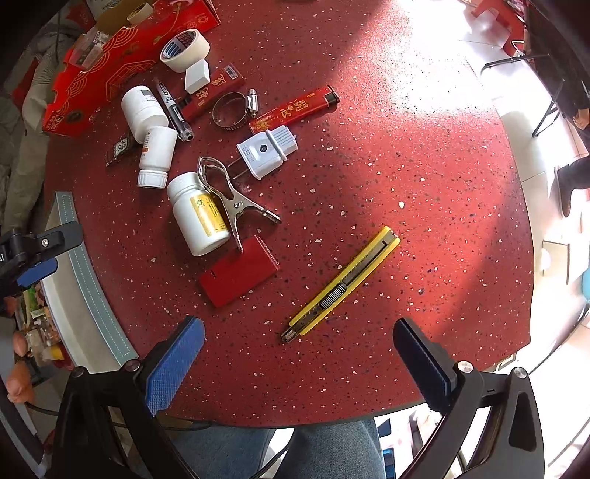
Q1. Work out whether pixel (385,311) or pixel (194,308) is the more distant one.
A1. As for pixel (385,311) and pixel (194,308), the farther away is pixel (194,308).

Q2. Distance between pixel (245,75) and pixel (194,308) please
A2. As the crow flies, pixel (245,75) to pixel (194,308) is 19.9 cm.

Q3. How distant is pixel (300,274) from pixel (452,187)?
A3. Pixel (300,274) lies at a distance from pixel (452,187) of about 12.1 cm.

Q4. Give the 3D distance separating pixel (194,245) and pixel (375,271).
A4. From pixel (194,245) to pixel (375,271) it is 12.3 cm.

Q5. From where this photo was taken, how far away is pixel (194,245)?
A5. The depth of pixel (194,245) is 14.7 cm.

